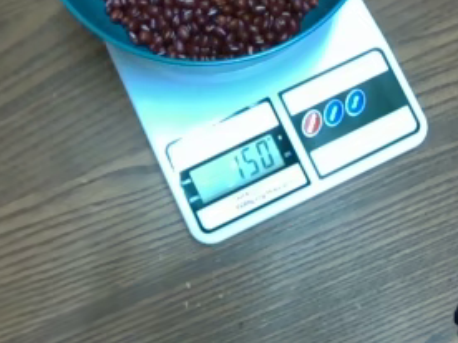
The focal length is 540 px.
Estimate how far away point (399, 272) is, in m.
0.31
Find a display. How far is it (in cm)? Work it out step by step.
Position in the image: (251, 161)
Opposite edges: (198, 188), (278, 148)
Size in pixels = sqrt((278 - 198)**2 + (188 - 148)**2) = 89 px
Real size ~ 5.2 cm
Distance = focal length * real size / size in pixels = 540 * 5.2 / 89 = 31.6 cm
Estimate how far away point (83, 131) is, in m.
0.34
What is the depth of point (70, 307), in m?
0.31
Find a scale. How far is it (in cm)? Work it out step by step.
Position in the image: (269, 128)
Opposite edges: (153, 149), (385, 42)
Size in pixels = sqrt((385 - 153)**2 + (149 - 42)**2) = 255 px
Real size ~ 15.2 cm
Distance = focal length * real size / size in pixels = 540 * 15.2 / 255 = 32.2 cm
